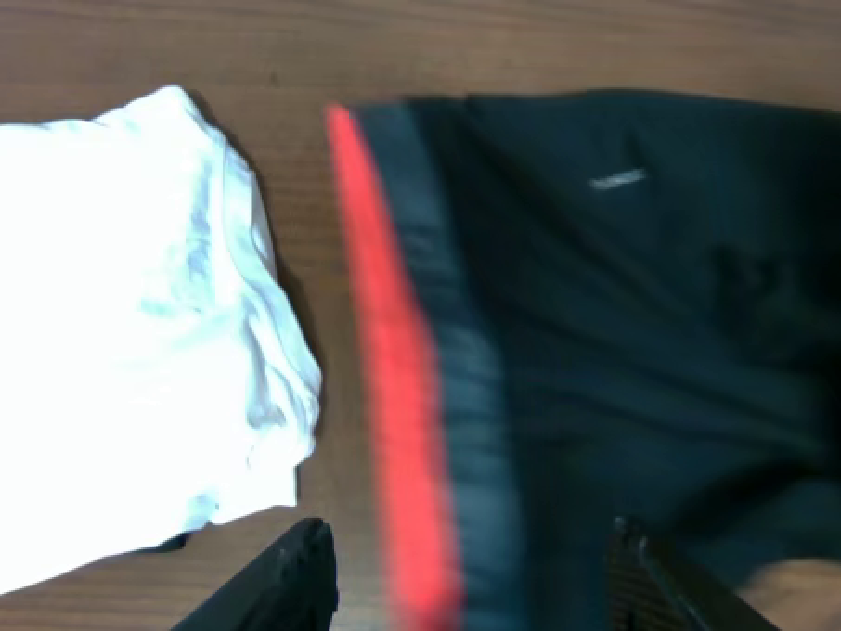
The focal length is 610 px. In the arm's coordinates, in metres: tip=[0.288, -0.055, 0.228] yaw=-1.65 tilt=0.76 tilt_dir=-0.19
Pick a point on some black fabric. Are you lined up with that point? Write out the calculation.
Black fabric: pixel (672, 225)
Where the gripper would land if it went straight down: (423, 526)
Gap right in the picture ≈ 0.151 m
Gap up in the picture ≈ 0.183 m
Picture right, in the arm's axes = (cos(yaw), sin(yaw)) = (cos(-1.65), sin(-1.65)) = (-0.079, -0.997)
Picture up, in the arm's axes = (-sin(yaw), cos(yaw)) = (0.997, -0.079)
Move = gap right × picture right + gap up × picture up = 0.151 × (-0.079, -0.997) + 0.183 × (0.997, -0.079) = (0.171, -0.165) m
Goal = tip + move = (0.288, -0.055) + (0.171, -0.165) = (0.459, -0.220) m
Distance to move = √(0.171² + (-0.165)²) = 0.238 m
Lined up (within 0.02 m)? 0.238 ≥ 0.02, so no
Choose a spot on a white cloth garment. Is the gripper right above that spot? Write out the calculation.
White cloth garment: pixel (99, 372)
Where the gripper would land if it went straight down: (423, 526)
Gap right in the picture ≈ -0.145 m
Gap up in the picture ≈ 0.064 m
Picture right, in the arm's axes = (cos(yaw), sin(yaw)) = (cos(-1.65), sin(-1.65)) = (-0.079, -0.997)
Picture up, in the arm's axes = (-sin(yaw), cos(yaw)) = (0.997, -0.079)
Move = gap right × picture right + gap up × picture up = -0.145 × (-0.079, -0.997) + 0.064 × (0.997, -0.079) = (0.075, 0.140) m
Goal = tip + move = (0.288, -0.055) + (0.075, 0.140) = (0.363, 0.085) m
Distance to move = √(0.075² + 0.140²) = 0.159 m
Lined up (within 0.02 m)? 0.159 ≥ 0.02, so no
